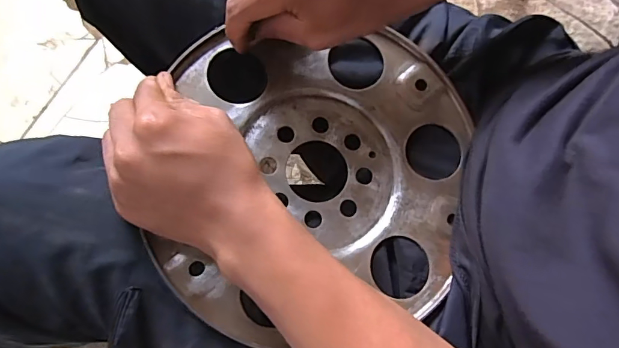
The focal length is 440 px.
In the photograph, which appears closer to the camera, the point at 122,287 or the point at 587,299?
the point at 587,299

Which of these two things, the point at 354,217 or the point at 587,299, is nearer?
the point at 587,299

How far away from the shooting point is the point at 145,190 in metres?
0.275

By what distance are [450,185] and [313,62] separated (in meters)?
0.150

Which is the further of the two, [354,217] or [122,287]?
[354,217]

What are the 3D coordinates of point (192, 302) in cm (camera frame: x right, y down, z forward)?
(-8.1, 8.9, 31.0)

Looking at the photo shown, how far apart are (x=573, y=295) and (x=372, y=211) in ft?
0.483

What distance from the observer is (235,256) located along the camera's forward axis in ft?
0.917

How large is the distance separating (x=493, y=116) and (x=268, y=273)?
0.679 ft

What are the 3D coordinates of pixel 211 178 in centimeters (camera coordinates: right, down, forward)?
(-6.1, 0.3, 27.8)

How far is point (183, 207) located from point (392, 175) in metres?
0.165

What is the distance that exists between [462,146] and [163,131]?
0.234 metres

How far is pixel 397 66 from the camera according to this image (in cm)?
37.5

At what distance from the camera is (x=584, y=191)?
0.268m

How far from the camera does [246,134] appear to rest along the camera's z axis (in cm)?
35.0

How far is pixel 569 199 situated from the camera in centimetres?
27.1

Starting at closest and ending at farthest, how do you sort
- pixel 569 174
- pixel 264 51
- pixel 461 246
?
pixel 569 174 → pixel 461 246 → pixel 264 51

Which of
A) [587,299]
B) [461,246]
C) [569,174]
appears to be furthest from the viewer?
[461,246]

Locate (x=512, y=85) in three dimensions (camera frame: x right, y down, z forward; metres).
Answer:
(0.161, -0.070, 0.348)

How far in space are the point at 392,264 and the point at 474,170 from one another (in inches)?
3.73

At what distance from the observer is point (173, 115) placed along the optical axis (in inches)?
11.00

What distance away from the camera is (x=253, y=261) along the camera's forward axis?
276mm

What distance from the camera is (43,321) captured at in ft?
1.029
